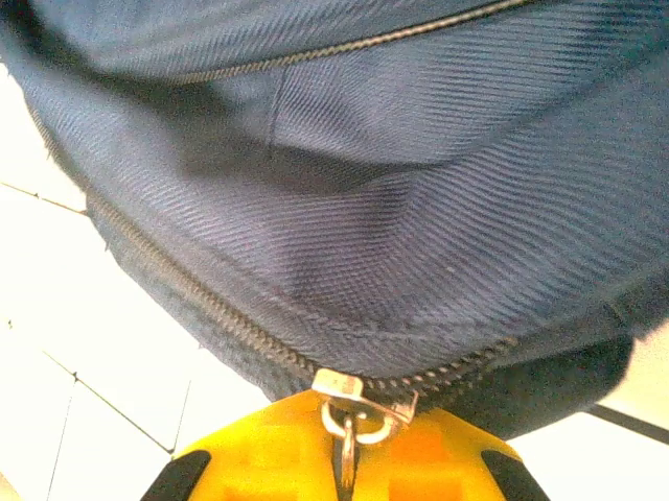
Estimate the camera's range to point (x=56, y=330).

about 0.278 m

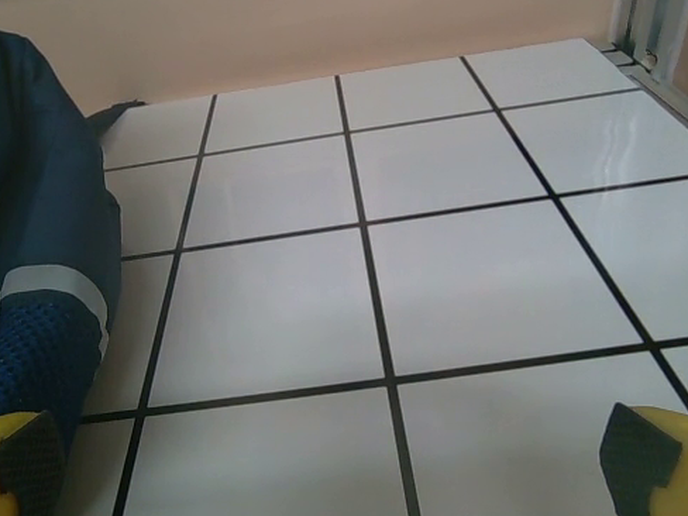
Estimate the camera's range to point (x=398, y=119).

about 0.377 m

